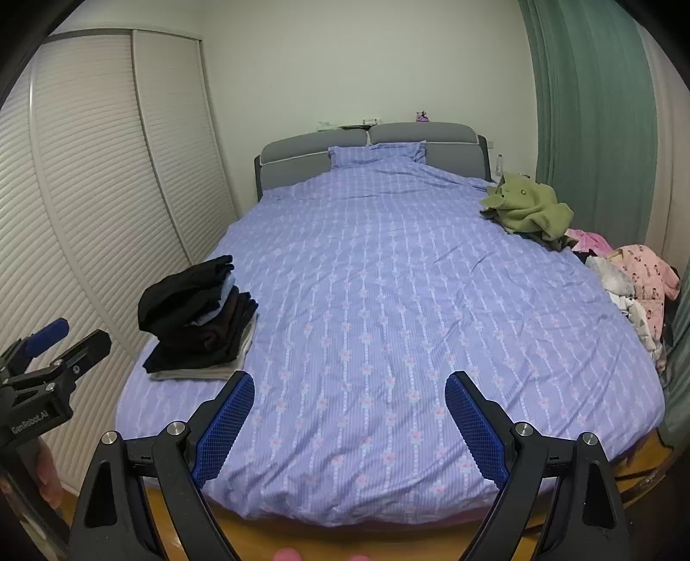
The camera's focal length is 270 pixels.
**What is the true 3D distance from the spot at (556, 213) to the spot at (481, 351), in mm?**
757 millimetres

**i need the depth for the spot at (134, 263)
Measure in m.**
1.214 metres

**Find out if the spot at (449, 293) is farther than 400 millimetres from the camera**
yes

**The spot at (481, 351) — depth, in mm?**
582 millimetres

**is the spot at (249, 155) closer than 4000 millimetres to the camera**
yes

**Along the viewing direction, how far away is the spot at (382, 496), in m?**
0.391 metres

